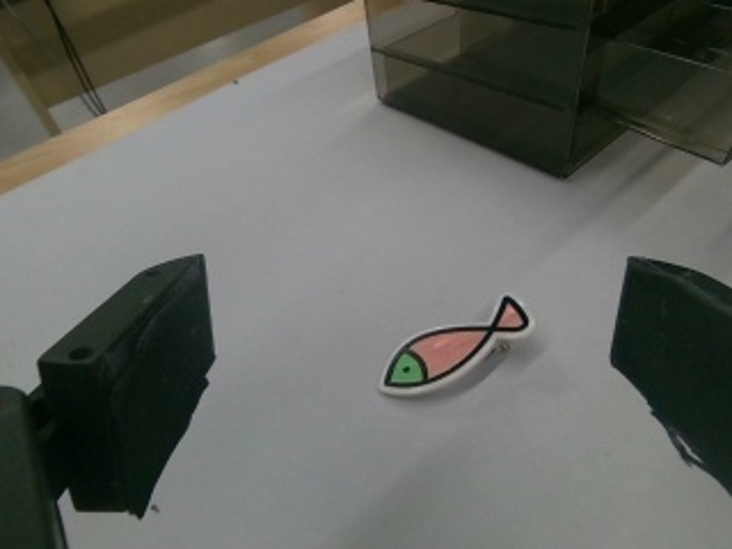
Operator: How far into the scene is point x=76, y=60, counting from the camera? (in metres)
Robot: Roughly 1.195 metres from the viewpoint.
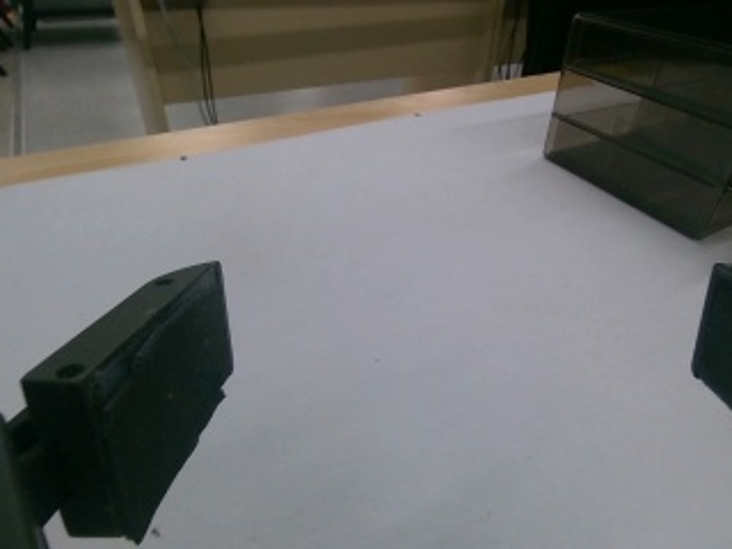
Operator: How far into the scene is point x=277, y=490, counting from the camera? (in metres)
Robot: Roughly 0.169 metres from the viewpoint.
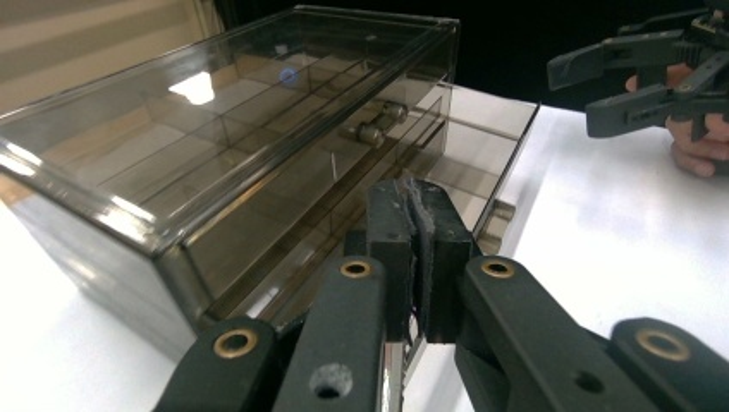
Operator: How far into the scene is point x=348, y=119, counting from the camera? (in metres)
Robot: Roughly 0.162 metres from the viewpoint.
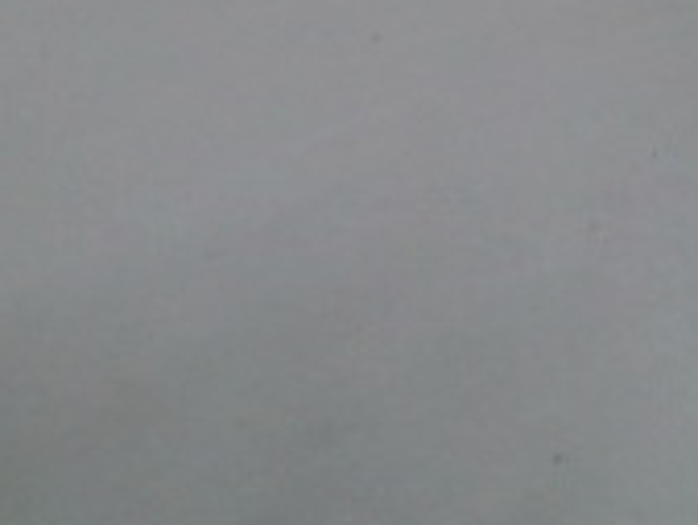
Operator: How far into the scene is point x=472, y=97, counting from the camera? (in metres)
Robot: Roughly 0.210 metres from the viewpoint.
